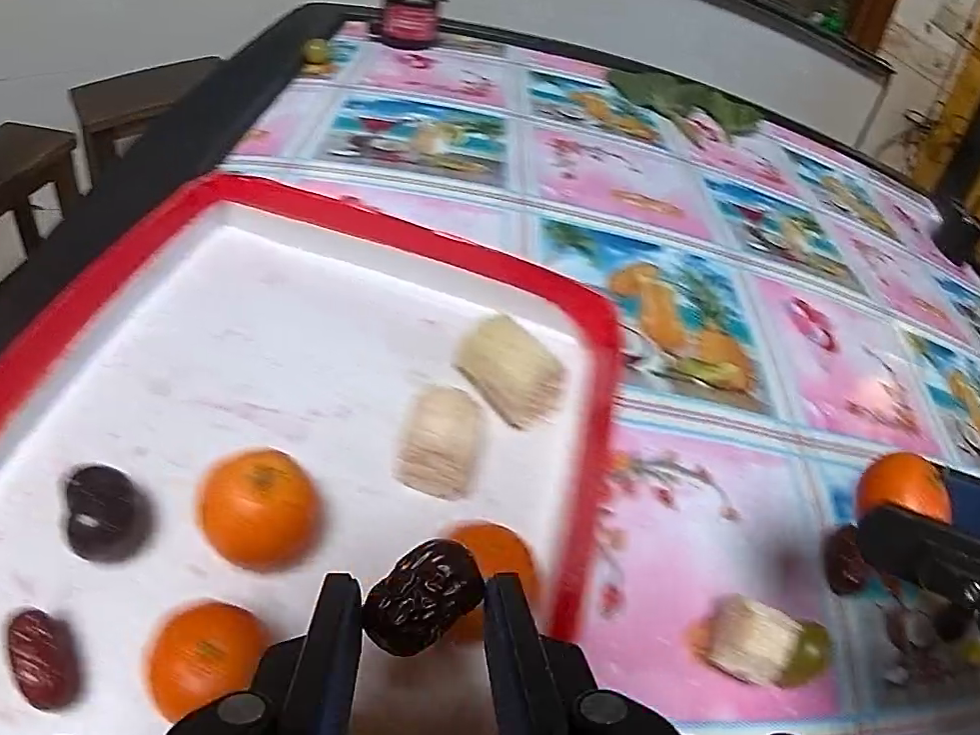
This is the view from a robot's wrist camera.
Input: If the box drawn around the wrinkled dark date at (437, 582) is expanded until it covers the green fruit at (813, 650) too, which vertical edge of the box stays where it was, the right or left one?
Output: Left
Input: Starting from the middle of the photo, should the arm slide right or left to touch the green fruit at (813, 650)?
Output: Right
